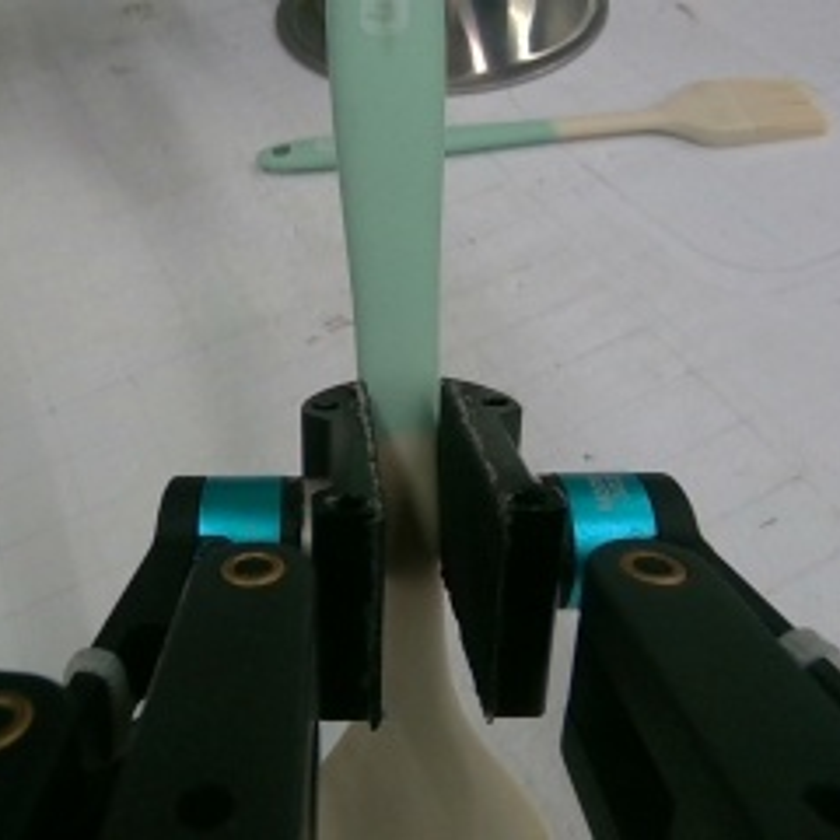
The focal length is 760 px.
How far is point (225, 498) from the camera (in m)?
0.080
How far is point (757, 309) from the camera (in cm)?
22.4
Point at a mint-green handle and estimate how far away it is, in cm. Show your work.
Pixel: (400, 113)
Endpoints: (344, 218), (439, 218)
Span in the image = 439 − 344 = 95 px
Physical span ≈ 1.2 cm
Distance = focal length × physical span ÷ span in the image = 760 × 1.2 ÷ 95 = 9.6 cm
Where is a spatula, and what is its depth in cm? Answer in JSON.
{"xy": [726, 113], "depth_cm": 27.3}
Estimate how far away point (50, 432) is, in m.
0.219
